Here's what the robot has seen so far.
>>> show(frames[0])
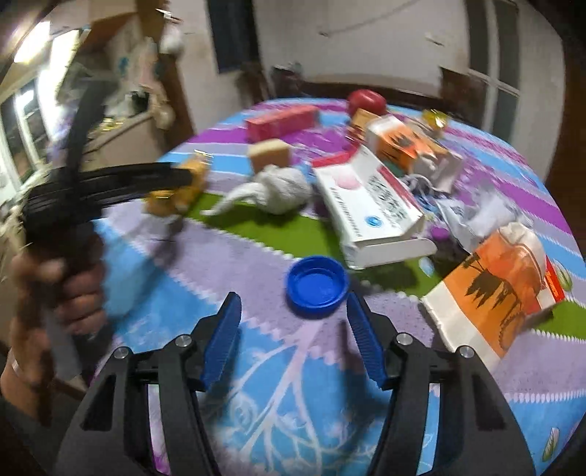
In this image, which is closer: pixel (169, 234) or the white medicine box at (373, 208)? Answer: The white medicine box at (373, 208).
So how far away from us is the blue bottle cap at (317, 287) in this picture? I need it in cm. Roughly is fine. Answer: ~15 centimeters.
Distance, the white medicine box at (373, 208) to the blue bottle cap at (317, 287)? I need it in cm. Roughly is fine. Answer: ~7 centimeters.
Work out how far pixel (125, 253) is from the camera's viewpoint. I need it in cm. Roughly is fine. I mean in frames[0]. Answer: ~20 centimeters.
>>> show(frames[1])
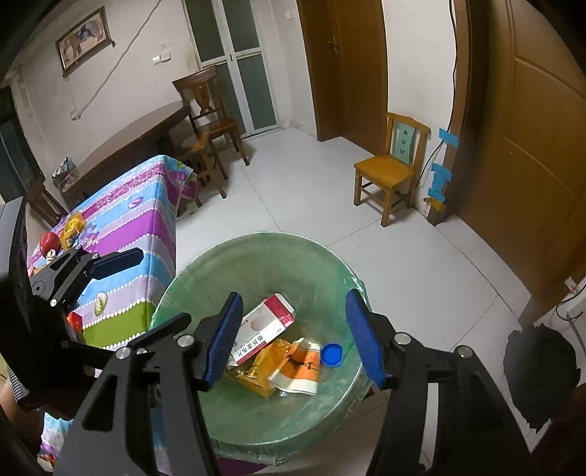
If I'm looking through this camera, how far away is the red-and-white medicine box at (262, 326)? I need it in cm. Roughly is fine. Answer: ~32 centimeters.
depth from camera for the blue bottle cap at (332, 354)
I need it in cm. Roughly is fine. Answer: ~31 centimeters.
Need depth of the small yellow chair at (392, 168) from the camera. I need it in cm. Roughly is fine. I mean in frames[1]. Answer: ~106 centimeters.
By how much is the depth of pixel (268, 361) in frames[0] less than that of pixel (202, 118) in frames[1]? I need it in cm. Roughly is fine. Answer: 176 centimeters.
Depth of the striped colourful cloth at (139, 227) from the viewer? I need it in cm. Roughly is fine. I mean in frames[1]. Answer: ~34 centimeters.
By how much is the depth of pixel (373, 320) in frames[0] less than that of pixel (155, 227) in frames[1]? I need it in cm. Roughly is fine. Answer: 25 centimeters.
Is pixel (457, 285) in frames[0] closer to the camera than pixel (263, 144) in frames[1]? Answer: Yes.
